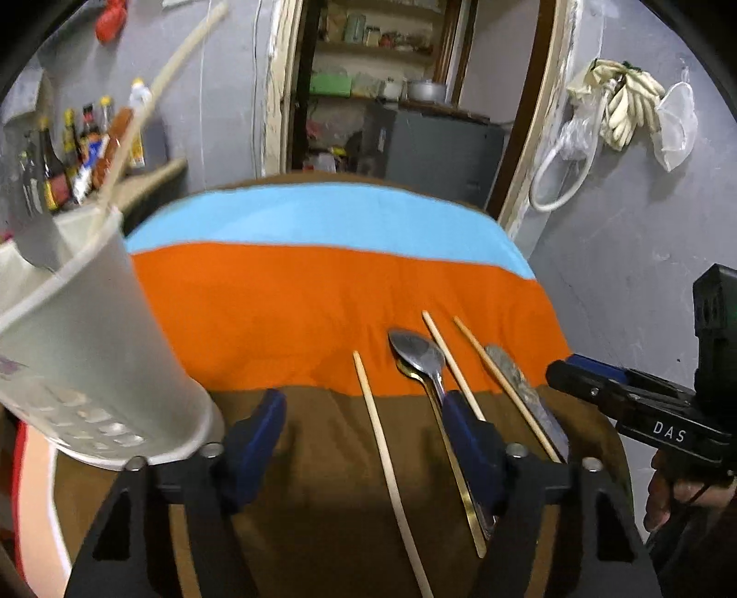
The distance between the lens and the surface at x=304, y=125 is 1.20 m.
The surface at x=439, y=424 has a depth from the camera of 0.16 m.
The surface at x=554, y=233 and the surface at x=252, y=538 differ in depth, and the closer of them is the surface at x=252, y=538.
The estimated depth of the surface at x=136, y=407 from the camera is 0.08 m.
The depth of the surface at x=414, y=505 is 0.12 m.
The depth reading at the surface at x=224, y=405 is 0.15 m.
